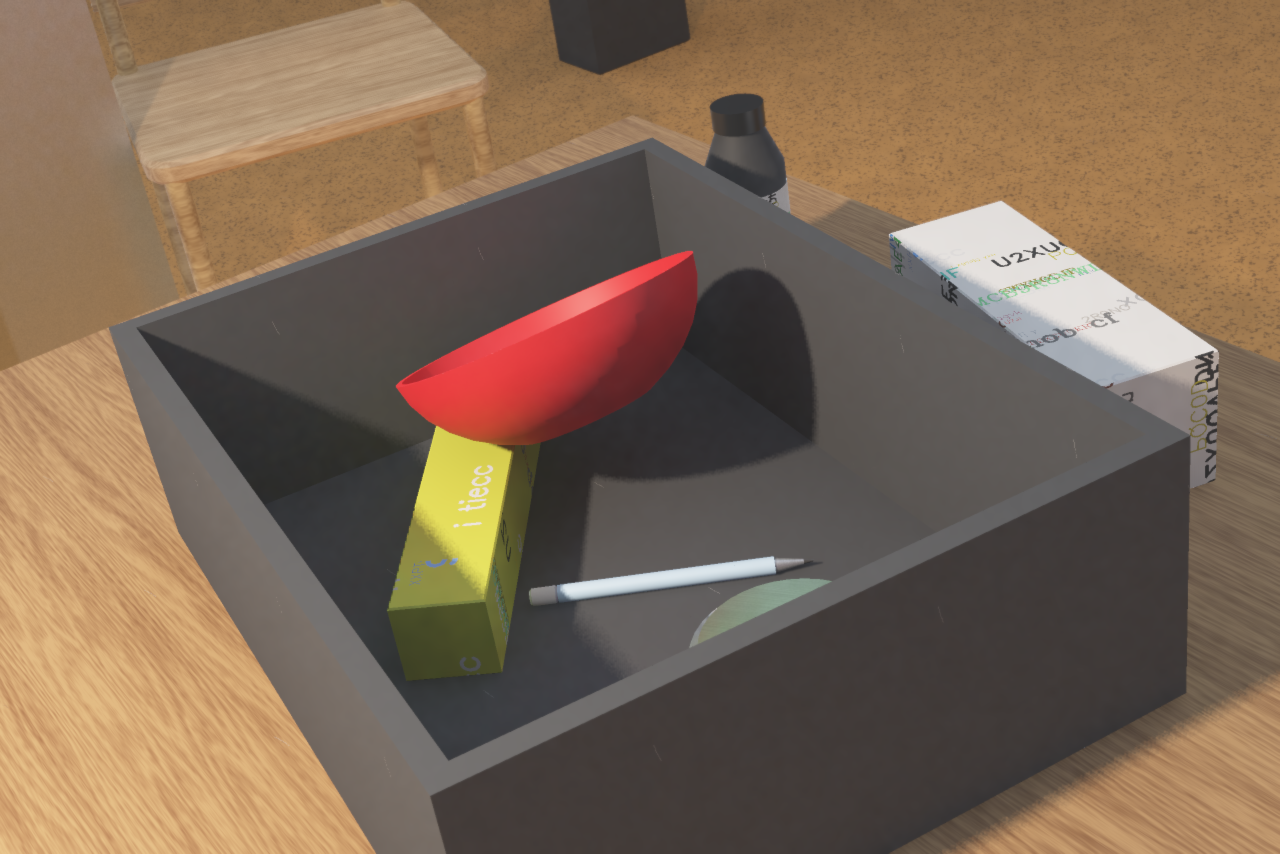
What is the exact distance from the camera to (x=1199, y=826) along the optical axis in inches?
25.12

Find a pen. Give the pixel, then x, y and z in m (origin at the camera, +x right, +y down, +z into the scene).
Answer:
(662, 580), at (0.010, 0.069, 0.795)

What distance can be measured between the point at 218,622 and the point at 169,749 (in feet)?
0.290

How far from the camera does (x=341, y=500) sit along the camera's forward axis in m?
0.904

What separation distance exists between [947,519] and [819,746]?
0.699 ft

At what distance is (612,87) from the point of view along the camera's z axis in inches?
135.02

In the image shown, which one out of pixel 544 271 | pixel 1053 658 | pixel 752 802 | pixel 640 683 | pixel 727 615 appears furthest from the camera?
pixel 544 271

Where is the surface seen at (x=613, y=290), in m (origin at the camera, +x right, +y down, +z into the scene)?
(-0.013, -0.069, 0.892)

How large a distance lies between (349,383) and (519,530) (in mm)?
135

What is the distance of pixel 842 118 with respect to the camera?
3.128 meters

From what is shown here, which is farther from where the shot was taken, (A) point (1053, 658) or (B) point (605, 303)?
(B) point (605, 303)

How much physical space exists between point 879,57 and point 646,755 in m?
2.938

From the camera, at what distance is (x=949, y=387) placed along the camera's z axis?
2.458 feet

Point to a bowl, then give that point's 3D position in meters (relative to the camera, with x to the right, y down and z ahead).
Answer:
(563,359), at (-0.033, -0.029, 0.760)

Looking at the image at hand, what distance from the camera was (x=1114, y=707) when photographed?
0.677 meters

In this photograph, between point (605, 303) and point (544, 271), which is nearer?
point (605, 303)

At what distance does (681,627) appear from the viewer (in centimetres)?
77.4

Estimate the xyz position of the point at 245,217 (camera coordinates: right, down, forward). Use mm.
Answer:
(-699, -371, 3141)

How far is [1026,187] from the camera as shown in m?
2.780
